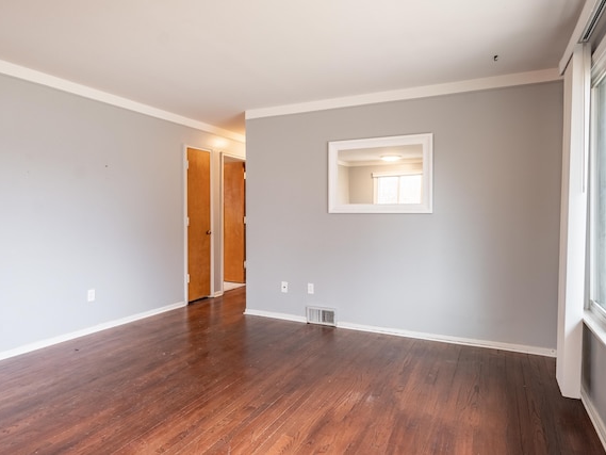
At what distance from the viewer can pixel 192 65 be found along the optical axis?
3219mm

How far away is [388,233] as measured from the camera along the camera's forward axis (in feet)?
12.9

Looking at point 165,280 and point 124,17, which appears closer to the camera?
point 124,17

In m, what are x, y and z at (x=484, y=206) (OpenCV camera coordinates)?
(1.65, -0.19, 3.54)

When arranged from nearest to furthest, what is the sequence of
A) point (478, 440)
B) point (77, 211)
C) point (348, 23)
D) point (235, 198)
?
point (478, 440), point (348, 23), point (77, 211), point (235, 198)

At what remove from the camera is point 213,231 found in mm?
5615

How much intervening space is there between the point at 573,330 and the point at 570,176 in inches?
39.1

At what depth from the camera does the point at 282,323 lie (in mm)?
4343

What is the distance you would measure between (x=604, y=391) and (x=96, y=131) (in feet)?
15.0

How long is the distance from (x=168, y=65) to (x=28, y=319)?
8.23 ft

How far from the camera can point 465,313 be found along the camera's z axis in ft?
11.9

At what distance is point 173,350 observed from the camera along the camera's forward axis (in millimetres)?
3442

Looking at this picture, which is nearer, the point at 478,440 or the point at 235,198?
the point at 478,440

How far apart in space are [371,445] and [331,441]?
8.2 inches

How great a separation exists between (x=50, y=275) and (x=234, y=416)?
2.36 m

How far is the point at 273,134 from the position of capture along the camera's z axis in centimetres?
455

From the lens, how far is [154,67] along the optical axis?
129 inches

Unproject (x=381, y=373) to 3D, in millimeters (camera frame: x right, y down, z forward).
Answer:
(603, 1119, 2970)

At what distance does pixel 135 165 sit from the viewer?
14.4 feet

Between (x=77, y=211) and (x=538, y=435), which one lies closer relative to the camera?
(x=538, y=435)

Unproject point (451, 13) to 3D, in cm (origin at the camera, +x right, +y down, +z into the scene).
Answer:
(92, -133, 242)

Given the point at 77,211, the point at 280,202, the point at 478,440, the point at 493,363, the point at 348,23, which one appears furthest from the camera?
the point at 280,202

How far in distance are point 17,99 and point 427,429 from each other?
400 centimetres
